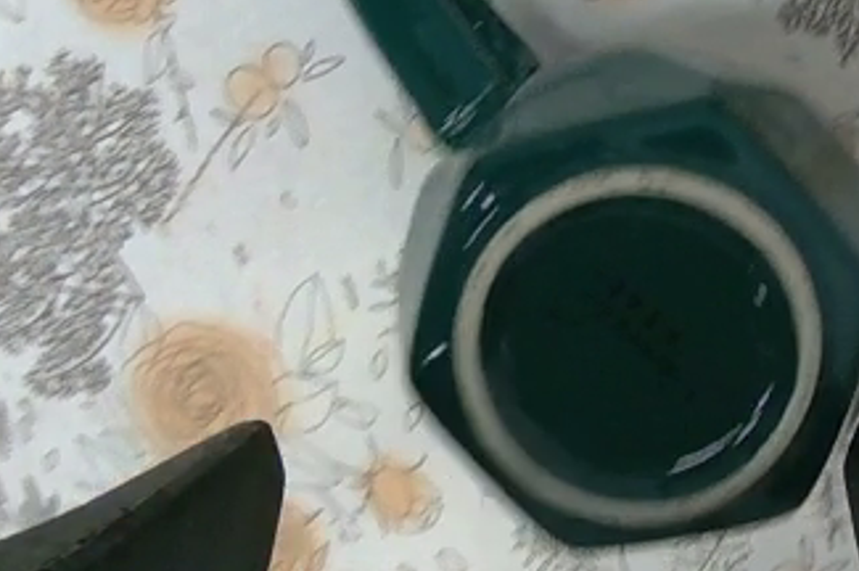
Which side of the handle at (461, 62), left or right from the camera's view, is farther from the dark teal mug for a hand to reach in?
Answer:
left
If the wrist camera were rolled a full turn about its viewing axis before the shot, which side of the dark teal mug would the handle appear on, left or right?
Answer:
left
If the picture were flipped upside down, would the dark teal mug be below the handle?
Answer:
no
